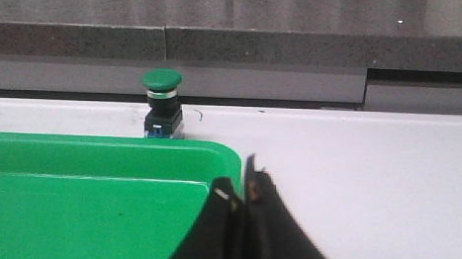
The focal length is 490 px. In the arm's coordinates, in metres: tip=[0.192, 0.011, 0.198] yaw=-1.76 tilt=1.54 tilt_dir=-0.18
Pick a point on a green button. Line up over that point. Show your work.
Green button: at (161, 101)
Spot straight below the gripper: below the picture
Offset right in the picture ≈ -0.077 m
Offset up in the picture ≈ 0.312 m
Picture right, in the arm's axes = (cos(yaw), sin(yaw)) = (cos(-1.76), sin(-1.76)) = (-0.188, -0.982)
Picture up, in the arm's axes = (-sin(yaw), cos(yaw)) = (0.982, -0.188)
Move = offset right × picture right + offset up × picture up = -0.077 × (-0.188, -0.982) + 0.312 × (0.982, -0.188) = (0.321, 0.017) m
Target = tip + move = (0.192, 0.011) + (0.321, 0.017) = (0.513, 0.028) m
Distance to move = √(0.321² + 0.017²) = 0.321 m
Lined up before the move (within 0.02 m)? 0.321 ≥ 0.02, so no
